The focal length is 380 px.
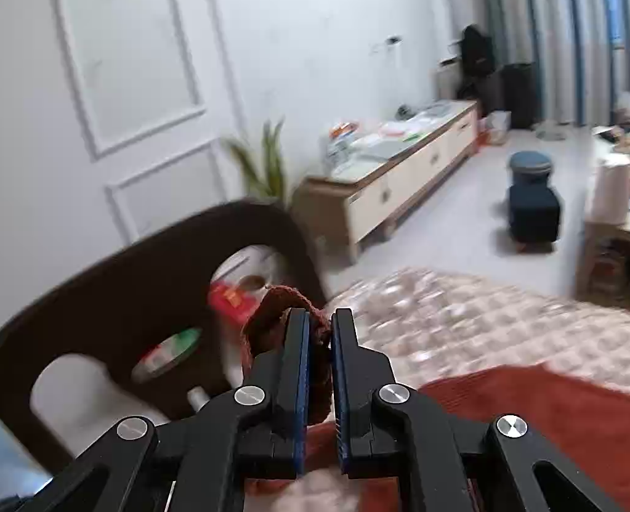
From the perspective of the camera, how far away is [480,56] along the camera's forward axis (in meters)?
2.853

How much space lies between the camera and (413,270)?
0.480m

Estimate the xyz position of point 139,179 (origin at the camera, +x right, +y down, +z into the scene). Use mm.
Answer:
(-598, -251, 1177)

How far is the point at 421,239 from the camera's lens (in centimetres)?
185.3

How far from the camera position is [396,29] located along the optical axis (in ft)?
7.197

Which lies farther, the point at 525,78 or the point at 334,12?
the point at 525,78

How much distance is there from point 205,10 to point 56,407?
1.543m

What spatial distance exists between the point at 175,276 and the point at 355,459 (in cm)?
30.6

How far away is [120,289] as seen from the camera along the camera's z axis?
1.018 feet

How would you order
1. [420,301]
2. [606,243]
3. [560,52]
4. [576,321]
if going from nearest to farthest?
[576,321], [420,301], [606,243], [560,52]

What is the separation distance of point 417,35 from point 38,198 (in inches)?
104.70

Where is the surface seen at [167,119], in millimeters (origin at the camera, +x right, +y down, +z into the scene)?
(-520, -471, 1197)

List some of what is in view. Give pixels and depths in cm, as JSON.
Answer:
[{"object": "quilted beige cover", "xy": [473, 318], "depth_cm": 39.1}, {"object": "rust-red knitted garment", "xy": [597, 441], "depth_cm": 21.9}, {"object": "low cabinet", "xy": [393, 170], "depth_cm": 176.5}, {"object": "blue stool", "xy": [535, 201], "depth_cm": 154.4}]

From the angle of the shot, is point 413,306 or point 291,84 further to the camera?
point 291,84

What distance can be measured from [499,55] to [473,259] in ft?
8.907

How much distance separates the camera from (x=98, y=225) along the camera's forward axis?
3.611 feet

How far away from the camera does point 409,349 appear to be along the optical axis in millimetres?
379

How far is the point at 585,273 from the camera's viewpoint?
110.0cm
